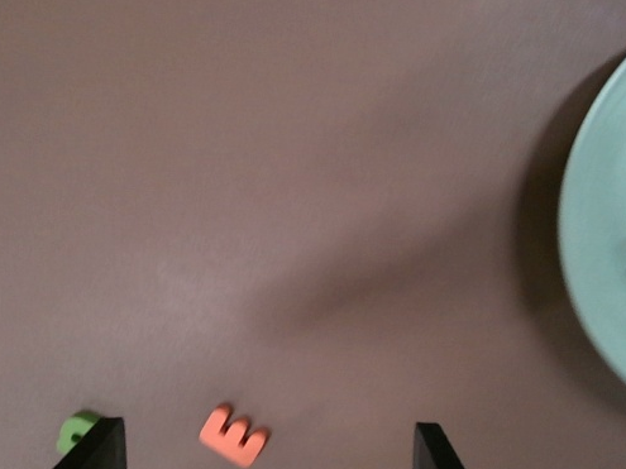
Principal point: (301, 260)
With the camera at the origin and axes x forward, y left, z up, what are the coordinates of the orange letter in centimetres?
=> (25.4, 3.4, -9.1)
